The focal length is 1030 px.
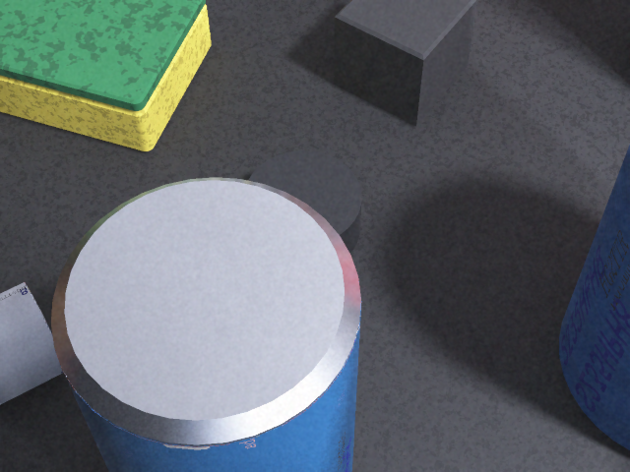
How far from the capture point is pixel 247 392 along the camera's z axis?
229 millimetres

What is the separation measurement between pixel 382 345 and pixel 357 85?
11.5 cm

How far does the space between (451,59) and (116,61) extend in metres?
0.131

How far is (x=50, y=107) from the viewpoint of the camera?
40.5cm

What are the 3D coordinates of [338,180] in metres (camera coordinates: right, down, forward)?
(0.008, -0.020, 0.377)

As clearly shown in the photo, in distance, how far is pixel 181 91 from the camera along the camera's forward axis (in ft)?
1.381

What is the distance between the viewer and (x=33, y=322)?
330mm

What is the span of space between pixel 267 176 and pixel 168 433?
0.166 metres

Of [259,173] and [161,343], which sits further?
[259,173]

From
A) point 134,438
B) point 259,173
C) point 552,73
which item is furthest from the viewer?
point 552,73

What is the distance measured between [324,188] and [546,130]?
0.101m

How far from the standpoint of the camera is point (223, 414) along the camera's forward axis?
226 mm

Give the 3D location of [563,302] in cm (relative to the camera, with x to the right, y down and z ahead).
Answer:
(8.9, 2.4, 36.9)

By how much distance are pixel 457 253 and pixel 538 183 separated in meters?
0.047

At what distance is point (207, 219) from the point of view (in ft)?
0.840

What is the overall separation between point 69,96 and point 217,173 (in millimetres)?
63

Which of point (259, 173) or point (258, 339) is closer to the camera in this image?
point (258, 339)

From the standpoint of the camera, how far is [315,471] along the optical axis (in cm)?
26.7

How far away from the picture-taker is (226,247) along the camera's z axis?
0.251 meters

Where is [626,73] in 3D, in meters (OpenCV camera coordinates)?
(0.130, -0.068, 0.431)

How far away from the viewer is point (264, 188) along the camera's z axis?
26.2 centimetres

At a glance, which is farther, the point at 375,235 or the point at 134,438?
the point at 375,235

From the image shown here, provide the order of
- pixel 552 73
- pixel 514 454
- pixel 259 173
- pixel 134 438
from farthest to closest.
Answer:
pixel 552 73 > pixel 259 173 > pixel 514 454 > pixel 134 438
